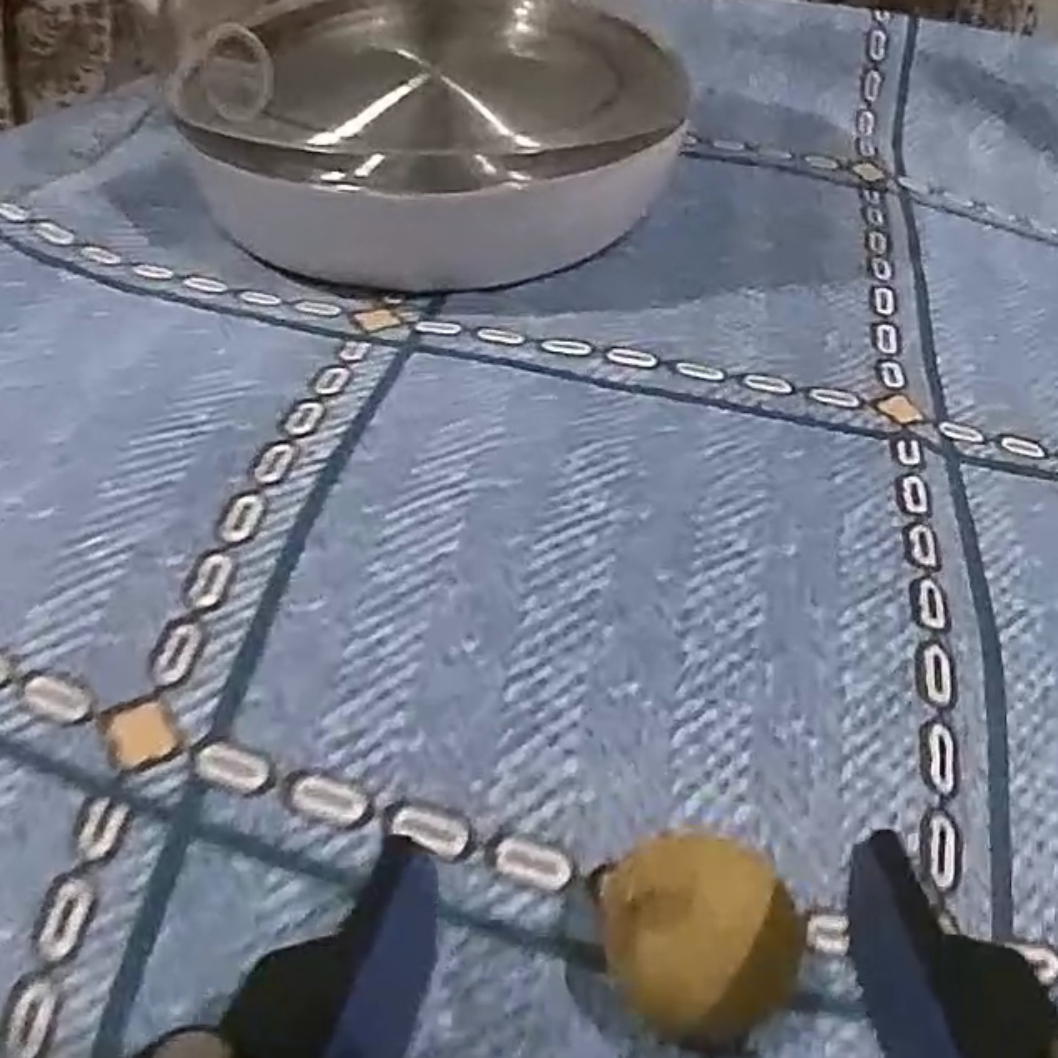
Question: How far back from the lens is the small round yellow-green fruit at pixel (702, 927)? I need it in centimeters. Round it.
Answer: 12

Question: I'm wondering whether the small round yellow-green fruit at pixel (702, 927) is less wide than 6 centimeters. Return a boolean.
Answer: True

